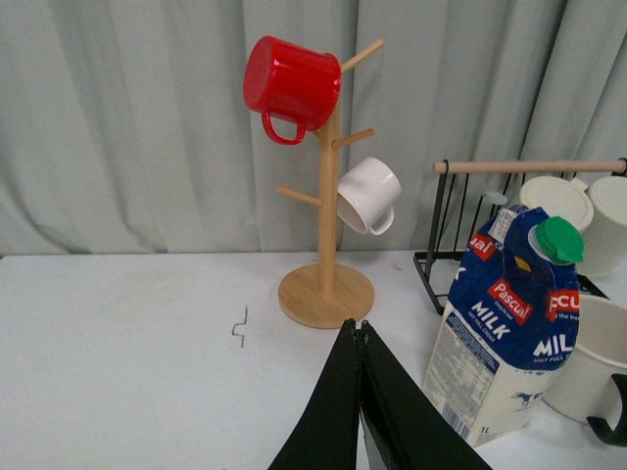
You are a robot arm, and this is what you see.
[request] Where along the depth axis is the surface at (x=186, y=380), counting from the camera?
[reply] Roughly 41 cm
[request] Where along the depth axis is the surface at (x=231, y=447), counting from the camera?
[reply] Roughly 34 cm
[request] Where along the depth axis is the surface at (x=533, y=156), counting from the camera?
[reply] Roughly 52 cm
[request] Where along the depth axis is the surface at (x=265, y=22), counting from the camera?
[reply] Roughly 41 cm
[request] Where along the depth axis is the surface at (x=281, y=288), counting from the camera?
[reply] Roughly 52 cm
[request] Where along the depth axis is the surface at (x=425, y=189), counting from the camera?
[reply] Roughly 55 cm
